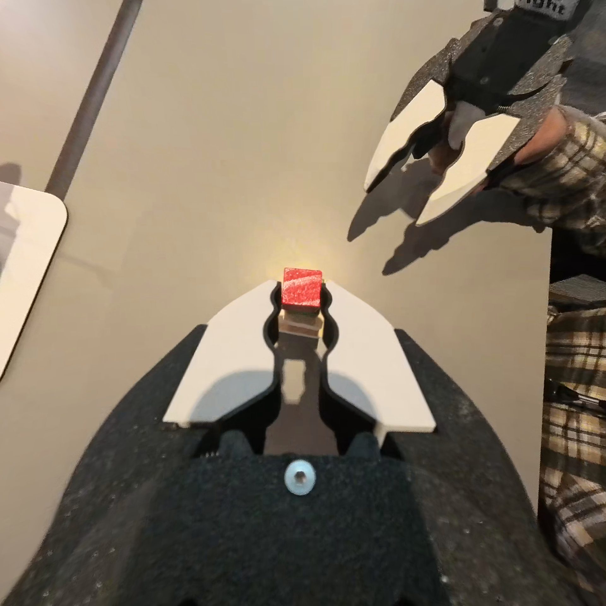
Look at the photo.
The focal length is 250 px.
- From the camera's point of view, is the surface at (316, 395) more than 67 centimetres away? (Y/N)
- N.
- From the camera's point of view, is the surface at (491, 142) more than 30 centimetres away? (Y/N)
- N.
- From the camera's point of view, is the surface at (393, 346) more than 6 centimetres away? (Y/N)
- Y.
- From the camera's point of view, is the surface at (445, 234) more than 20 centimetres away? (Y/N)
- Y.
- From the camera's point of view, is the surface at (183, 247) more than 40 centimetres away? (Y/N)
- N.
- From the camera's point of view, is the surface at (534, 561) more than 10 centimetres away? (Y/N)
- N.
